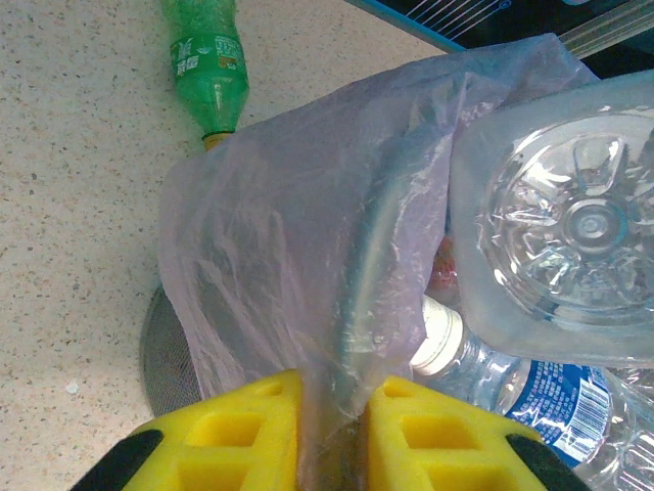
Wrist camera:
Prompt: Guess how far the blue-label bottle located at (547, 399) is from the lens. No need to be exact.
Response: about 0.15 m

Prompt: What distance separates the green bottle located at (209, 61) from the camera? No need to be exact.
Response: about 0.31 m

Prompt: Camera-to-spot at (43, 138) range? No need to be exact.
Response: about 0.29 m

